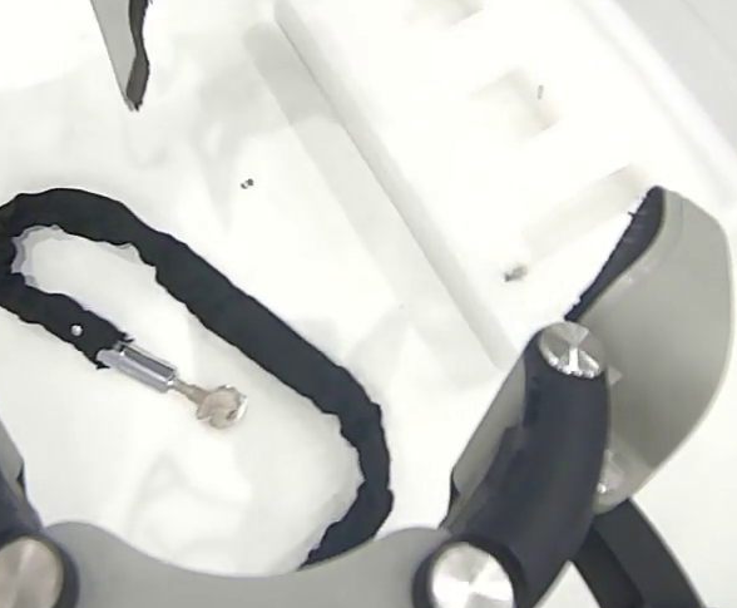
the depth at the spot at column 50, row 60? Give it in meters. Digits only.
0.393
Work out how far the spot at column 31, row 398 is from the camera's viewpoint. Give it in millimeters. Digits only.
379
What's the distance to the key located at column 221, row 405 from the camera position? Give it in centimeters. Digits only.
39.5
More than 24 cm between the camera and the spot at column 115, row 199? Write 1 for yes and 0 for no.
1
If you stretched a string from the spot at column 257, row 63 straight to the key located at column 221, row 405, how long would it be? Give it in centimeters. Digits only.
24.2
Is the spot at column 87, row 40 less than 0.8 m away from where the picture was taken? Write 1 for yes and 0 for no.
1
